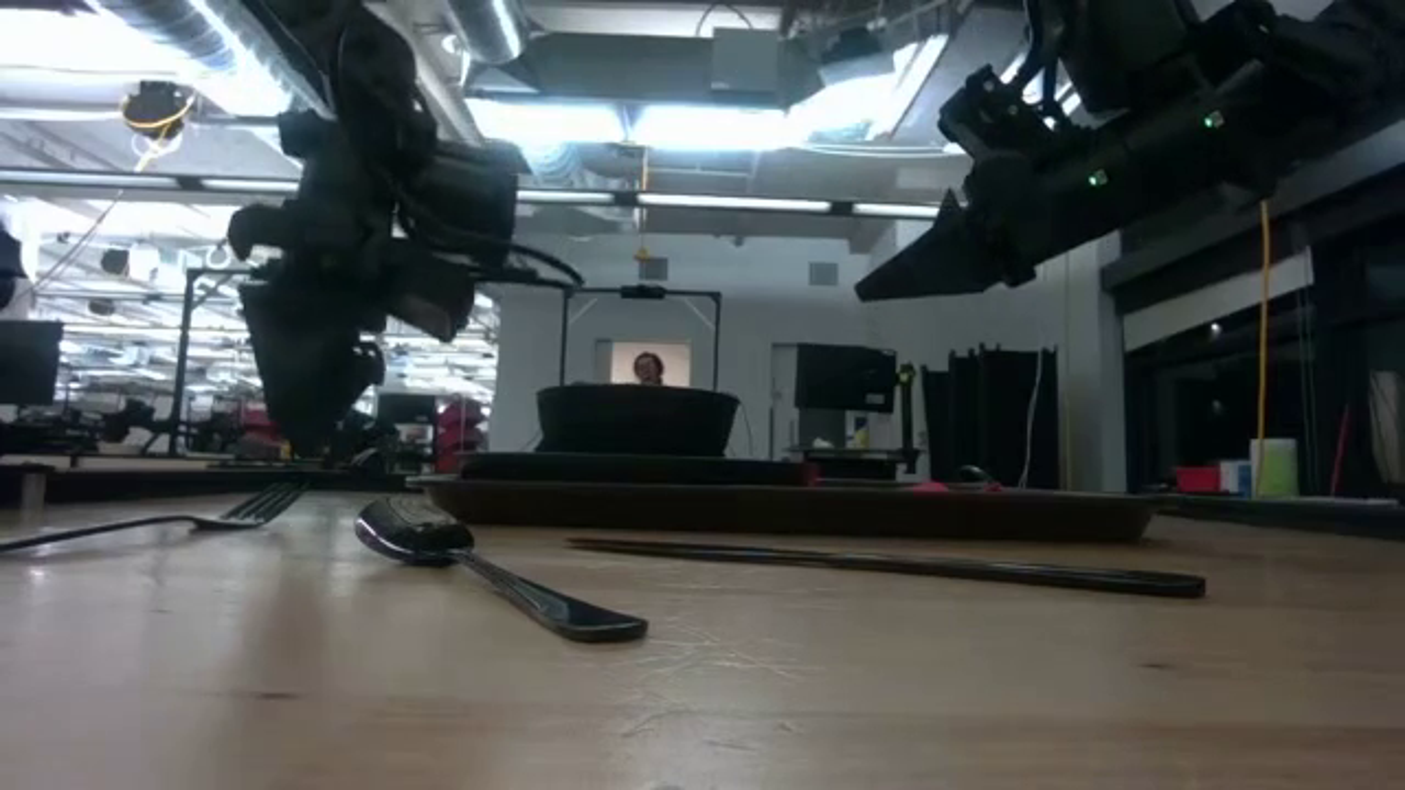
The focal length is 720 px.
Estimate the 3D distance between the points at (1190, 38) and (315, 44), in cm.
49.7
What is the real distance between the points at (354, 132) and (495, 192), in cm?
9.0
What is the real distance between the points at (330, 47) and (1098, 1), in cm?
44.4
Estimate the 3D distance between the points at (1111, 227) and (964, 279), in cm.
7.8
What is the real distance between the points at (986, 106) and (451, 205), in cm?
32.8
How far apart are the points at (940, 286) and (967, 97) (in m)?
0.103
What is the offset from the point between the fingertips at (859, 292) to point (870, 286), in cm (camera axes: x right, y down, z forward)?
0.5, -0.3, -0.9
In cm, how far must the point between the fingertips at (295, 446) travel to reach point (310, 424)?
2.9
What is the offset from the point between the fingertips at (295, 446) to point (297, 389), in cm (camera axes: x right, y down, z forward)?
1.1, -3.2, -1.8
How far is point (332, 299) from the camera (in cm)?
38.1
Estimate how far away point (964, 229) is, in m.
0.391
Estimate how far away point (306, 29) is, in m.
0.439
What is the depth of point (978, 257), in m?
0.391
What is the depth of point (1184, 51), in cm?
37.5
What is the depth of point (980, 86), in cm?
37.6
